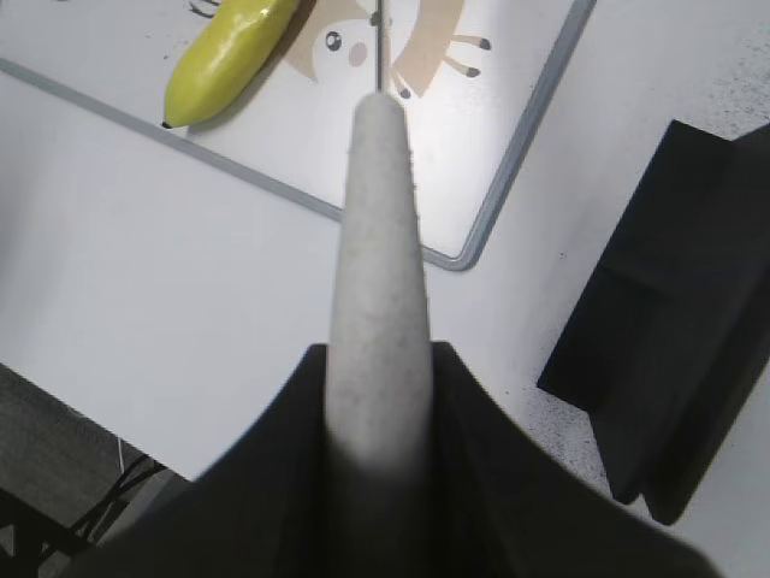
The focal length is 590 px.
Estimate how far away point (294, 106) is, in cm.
35.0
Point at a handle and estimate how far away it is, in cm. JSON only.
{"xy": [383, 241], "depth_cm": 10.8}
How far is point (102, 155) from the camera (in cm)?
38.9
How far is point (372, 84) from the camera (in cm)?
33.7
